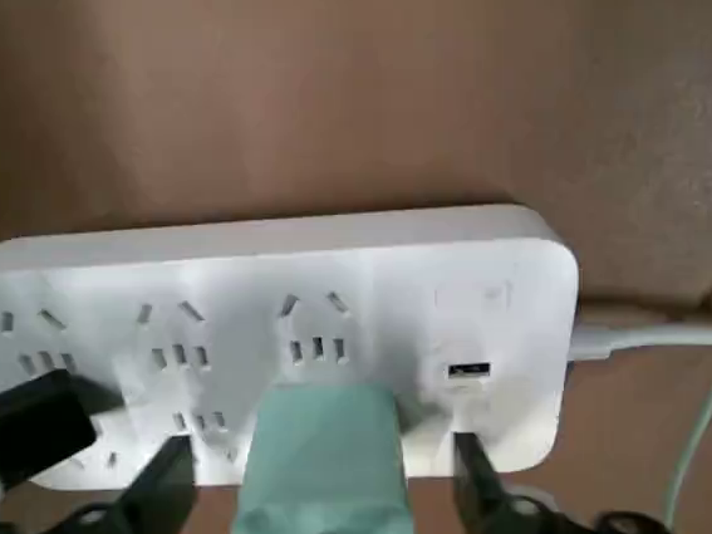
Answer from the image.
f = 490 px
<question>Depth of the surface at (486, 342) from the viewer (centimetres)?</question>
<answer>14.0 centimetres, roughly.</answer>
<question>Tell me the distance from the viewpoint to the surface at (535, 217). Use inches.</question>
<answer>Somewhere near 5.6 inches.</answer>
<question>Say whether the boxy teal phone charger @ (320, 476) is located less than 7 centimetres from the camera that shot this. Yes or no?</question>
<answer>No.</answer>
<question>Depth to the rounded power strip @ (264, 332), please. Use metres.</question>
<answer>Looks like 0.139 metres.</answer>
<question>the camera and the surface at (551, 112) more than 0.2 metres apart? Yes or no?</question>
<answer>No.</answer>
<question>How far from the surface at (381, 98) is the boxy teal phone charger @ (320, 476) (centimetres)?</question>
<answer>Roughly 10.2 centimetres.</answer>
